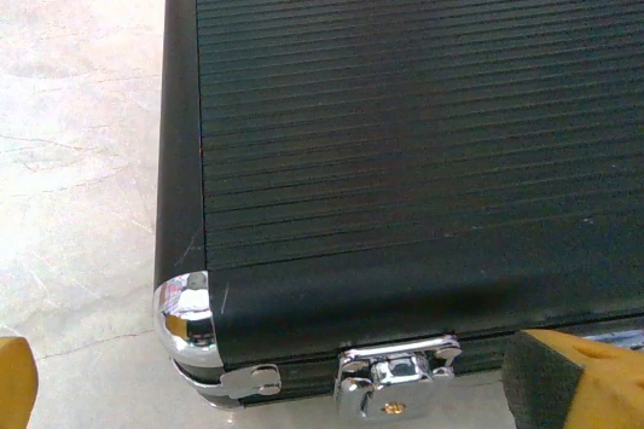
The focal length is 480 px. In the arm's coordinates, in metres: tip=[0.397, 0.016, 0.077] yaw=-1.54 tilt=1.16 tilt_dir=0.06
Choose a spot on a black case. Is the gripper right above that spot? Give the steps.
Black case: at (408, 116)
Going straight down, the gripper lands at: (272, 376)
Error right in the picture: about 0.036 m
Error up in the picture: about 0.058 m
Picture right, in the arm's axes = (cos(yaw), sin(yaw)) = (cos(-1.54), sin(-1.54)) = (0.031, -1.000)
Picture up, in the arm's axes = (-sin(yaw), cos(yaw)) = (1.000, 0.031)
Move = error right * picture right + error up * picture up = 0.036 * (0.031, -1.000) + 0.058 * (1.000, 0.031) = (0.059, -0.034) m
Target = tip + move = (0.397, 0.016) + (0.059, -0.034) = (0.456, -0.018) m
Distance to move = sqrt(0.059^2 + (-0.034)^2) = 0.068 m
Lined up (within 0.02 m)? 0.068 >= 0.02, so no
